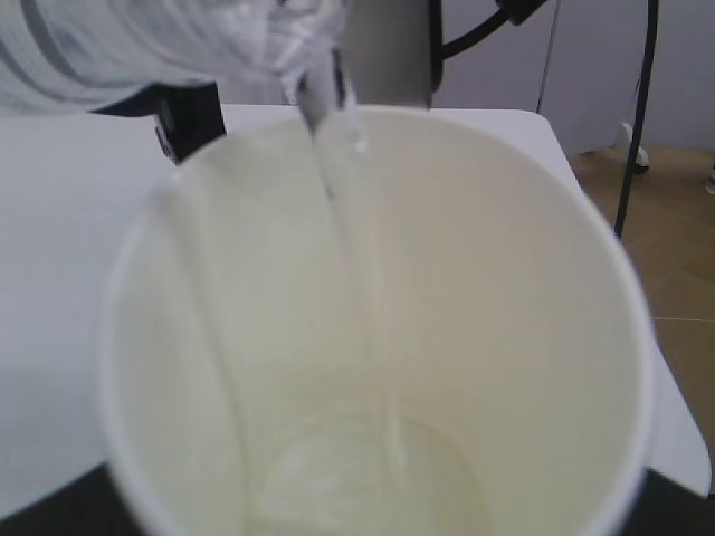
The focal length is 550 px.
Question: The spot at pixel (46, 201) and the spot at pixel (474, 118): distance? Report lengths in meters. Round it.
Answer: About 0.3m apart.

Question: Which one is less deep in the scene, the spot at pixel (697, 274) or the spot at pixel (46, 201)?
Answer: The spot at pixel (46, 201) sits closer.

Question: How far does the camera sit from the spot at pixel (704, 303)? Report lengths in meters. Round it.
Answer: The camera is 1.3m from the spot at pixel (704, 303).

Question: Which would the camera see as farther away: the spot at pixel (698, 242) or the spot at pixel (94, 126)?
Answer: The spot at pixel (698, 242), by depth.

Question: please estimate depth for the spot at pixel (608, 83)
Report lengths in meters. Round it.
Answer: Estimated at 1.6m.

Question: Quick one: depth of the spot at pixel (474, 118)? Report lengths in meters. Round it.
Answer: 0.5m, roughly.

